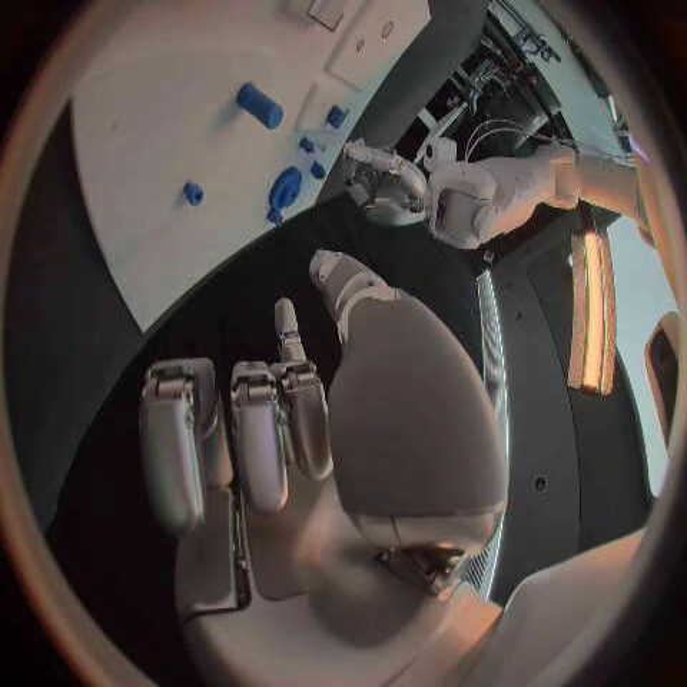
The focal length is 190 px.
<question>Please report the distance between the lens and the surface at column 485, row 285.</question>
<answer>1983 millimeters</answer>
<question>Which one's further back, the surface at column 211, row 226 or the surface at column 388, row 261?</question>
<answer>The surface at column 388, row 261</answer>
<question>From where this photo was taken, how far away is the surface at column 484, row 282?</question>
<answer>2025 millimeters</answer>
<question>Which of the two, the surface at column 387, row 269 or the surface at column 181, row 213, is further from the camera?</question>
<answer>The surface at column 387, row 269</answer>
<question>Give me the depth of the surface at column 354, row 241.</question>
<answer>987 millimeters</answer>
